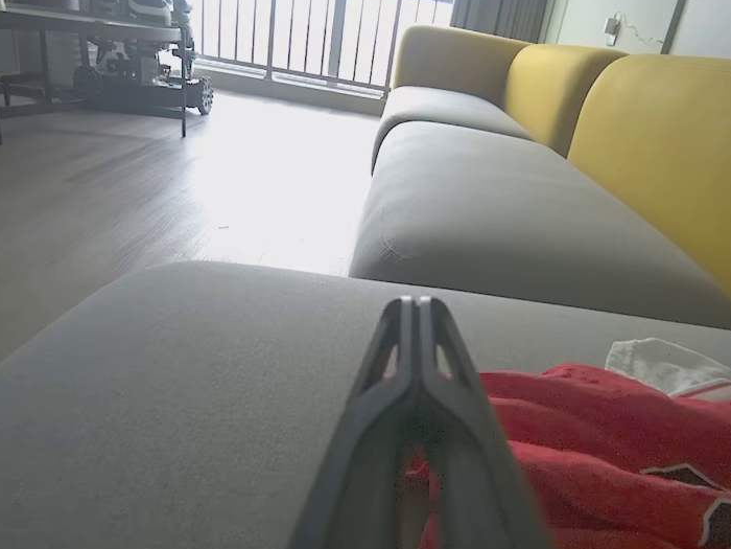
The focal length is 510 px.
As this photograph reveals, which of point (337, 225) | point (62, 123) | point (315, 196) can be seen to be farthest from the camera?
point (62, 123)

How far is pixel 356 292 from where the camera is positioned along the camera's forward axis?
1.639ft

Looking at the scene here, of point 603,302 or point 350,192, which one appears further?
point 350,192

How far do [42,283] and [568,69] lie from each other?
1.651 meters

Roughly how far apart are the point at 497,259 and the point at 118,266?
3.119ft

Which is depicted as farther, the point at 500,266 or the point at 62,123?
the point at 62,123

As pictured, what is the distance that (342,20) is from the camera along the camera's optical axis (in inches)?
138.45

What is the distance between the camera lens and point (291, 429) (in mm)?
322

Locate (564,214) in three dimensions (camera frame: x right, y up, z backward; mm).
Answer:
(341, 102, -851)

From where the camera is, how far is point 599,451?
0.989ft

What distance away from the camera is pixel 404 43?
2.665 metres

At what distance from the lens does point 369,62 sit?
3637mm

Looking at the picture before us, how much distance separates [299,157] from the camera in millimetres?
2304

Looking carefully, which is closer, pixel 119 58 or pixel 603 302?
pixel 603 302

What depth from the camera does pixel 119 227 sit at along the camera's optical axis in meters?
1.445

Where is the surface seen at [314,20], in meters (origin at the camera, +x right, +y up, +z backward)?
(-0.366, 1.807, -3.535)

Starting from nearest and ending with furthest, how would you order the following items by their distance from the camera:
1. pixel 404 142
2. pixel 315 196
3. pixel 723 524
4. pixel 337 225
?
pixel 723 524, pixel 404 142, pixel 337 225, pixel 315 196

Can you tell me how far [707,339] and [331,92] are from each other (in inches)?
134.09

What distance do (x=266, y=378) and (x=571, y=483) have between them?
8.14 inches

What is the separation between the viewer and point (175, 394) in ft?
1.135

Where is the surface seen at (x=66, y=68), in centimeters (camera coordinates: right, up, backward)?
(-156.7, 107.9, -269.4)

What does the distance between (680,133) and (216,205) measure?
1324mm

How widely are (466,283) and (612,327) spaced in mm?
235
